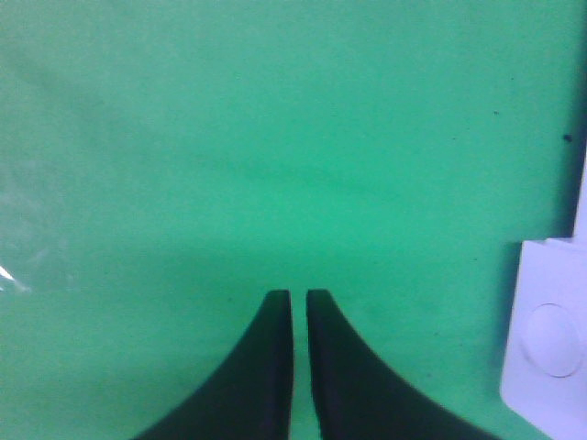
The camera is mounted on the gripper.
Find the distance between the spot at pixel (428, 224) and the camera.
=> 25.2 cm
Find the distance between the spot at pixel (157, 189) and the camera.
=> 20.7 cm
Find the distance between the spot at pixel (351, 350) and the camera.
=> 8.8 cm
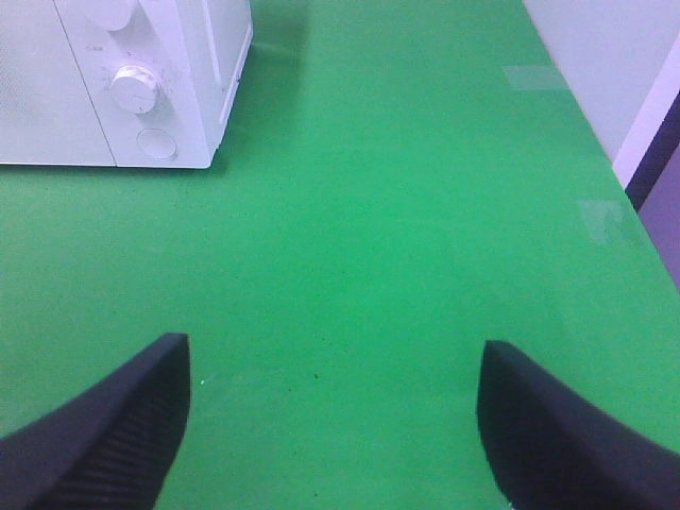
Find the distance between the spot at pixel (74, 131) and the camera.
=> 49.2 cm
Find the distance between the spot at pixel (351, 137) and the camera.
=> 58.9 cm
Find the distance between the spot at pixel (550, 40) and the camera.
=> 71.4 cm
